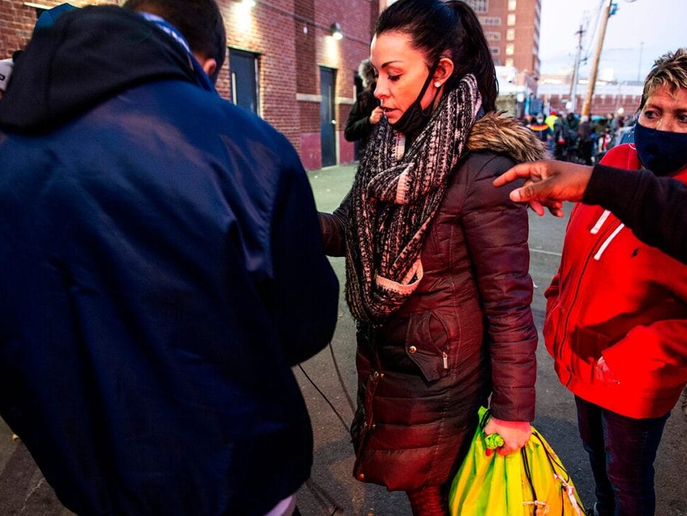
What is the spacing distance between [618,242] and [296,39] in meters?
13.5

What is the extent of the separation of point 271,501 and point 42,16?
1.30 m

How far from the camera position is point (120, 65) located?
2.88 feet

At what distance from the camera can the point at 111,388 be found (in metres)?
0.98

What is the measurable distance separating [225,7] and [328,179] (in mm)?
4751

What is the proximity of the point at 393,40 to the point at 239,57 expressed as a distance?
438 inches

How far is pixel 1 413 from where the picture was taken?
1155mm

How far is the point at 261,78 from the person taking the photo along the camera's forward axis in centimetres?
1256

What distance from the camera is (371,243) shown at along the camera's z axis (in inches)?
69.5

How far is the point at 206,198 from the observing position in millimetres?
906

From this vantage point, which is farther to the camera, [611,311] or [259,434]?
[611,311]

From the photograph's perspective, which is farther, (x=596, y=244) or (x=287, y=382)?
(x=596, y=244)

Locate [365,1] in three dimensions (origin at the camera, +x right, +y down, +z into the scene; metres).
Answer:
(0.72, -8.51, 17.74)

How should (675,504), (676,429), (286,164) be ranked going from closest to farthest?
(286,164) < (675,504) < (676,429)

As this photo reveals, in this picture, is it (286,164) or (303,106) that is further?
(303,106)

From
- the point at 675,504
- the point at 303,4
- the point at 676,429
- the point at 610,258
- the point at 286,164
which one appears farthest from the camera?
the point at 303,4

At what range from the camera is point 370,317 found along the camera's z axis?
5.84 feet

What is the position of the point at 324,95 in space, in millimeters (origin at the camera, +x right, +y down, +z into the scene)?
(-597, -4919, 16114)

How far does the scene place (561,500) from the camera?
1799 mm

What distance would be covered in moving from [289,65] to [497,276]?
13.2 metres

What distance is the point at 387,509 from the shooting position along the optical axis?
2.58 m

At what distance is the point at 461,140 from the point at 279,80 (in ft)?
41.0

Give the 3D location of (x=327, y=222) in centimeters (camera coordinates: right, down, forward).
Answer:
(-6, -14, 202)
